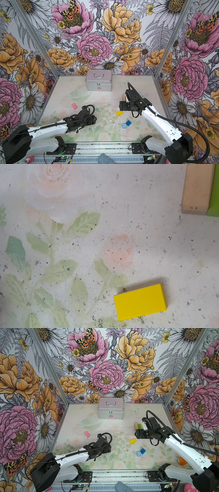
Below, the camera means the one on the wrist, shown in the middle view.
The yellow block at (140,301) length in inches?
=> 2.4
